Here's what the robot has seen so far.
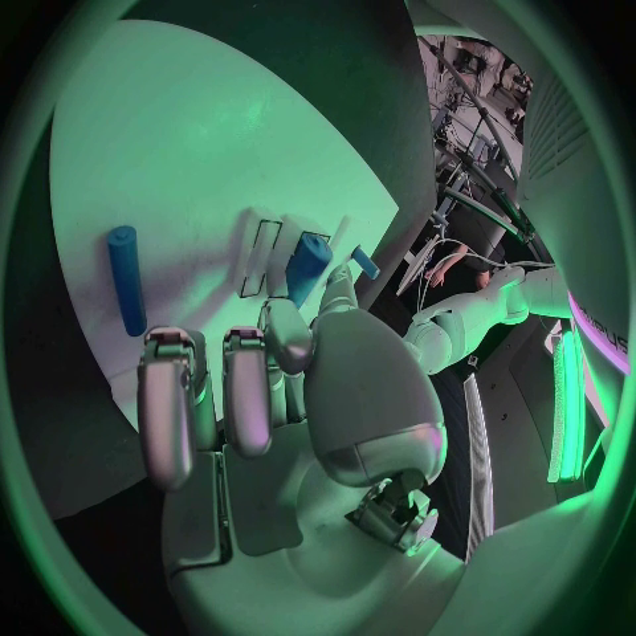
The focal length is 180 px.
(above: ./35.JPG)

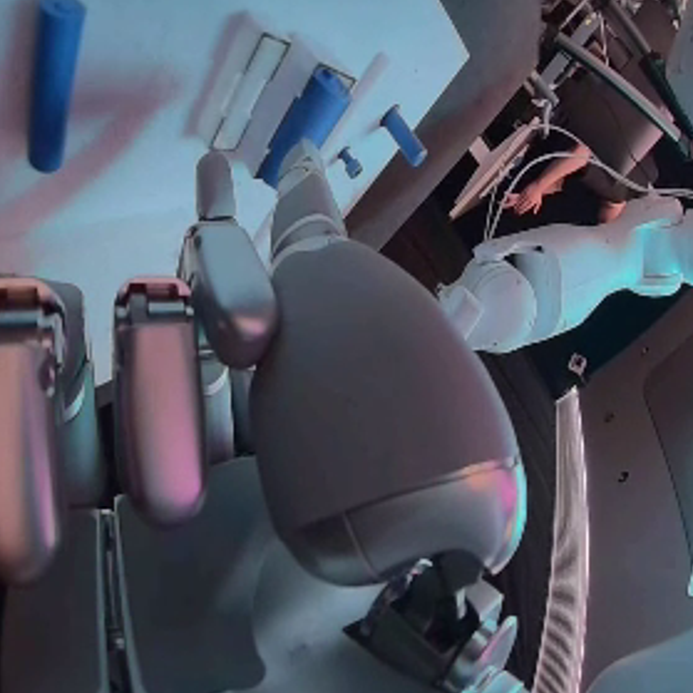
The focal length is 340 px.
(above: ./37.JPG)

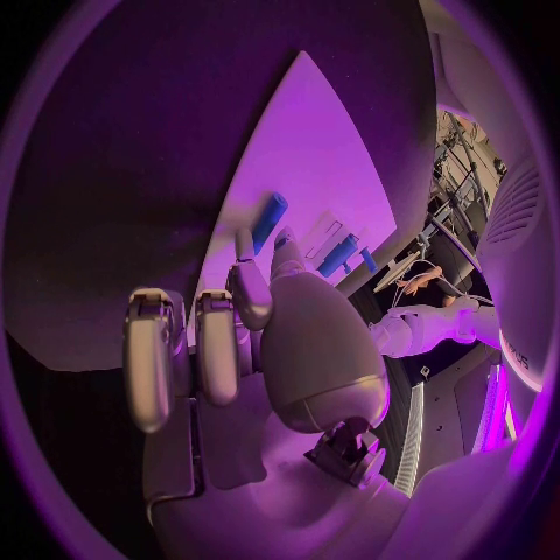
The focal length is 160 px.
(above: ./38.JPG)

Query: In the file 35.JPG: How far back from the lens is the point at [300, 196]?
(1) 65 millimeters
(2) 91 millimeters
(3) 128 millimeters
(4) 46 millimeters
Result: 3
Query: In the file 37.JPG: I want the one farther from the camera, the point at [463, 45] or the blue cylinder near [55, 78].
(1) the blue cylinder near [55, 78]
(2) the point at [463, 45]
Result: 2
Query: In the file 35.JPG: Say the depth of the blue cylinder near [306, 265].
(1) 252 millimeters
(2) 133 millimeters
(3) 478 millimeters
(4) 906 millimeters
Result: 2
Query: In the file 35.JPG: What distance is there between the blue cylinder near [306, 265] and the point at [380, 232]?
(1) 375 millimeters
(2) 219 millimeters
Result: 2
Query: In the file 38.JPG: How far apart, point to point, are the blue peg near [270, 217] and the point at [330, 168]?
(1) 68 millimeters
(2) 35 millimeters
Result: 1
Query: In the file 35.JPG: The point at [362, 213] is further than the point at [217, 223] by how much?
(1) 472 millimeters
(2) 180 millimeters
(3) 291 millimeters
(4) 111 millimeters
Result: 4
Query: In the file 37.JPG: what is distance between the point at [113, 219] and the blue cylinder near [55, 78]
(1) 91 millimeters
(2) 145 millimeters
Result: 1
